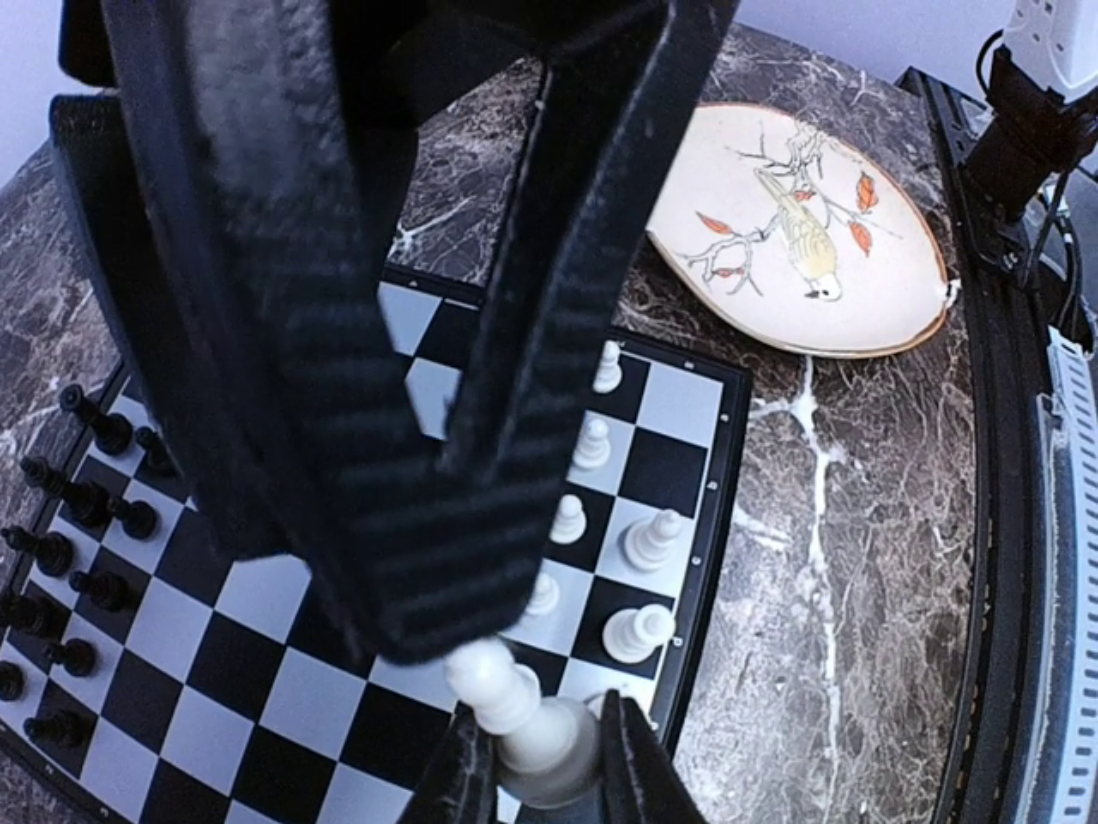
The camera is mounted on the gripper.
<question>Give your best guess for how wide the white pawn @ 649,539 is. Give it in m. Just the number.</question>
<answer>0.017</answer>
<question>Which is farther out, the white chessman @ 546,737 or the black chessmen @ 112,430?</question>
<answer>black chessmen</answer>
<question>distance camera the board
Give it in m. Just the number.</question>
<answer>0.173</answer>
<question>How far would I have to move to get from the black chessmen @ 112,430 to the white chessman @ 546,737 in a straight line, in m? Just the number.</question>
<answer>0.226</answer>
<question>Measure how far the white pawn @ 649,539 and the board @ 227,708 are from each other. Give it in m. Just the number.</question>
<answer>0.163</answer>
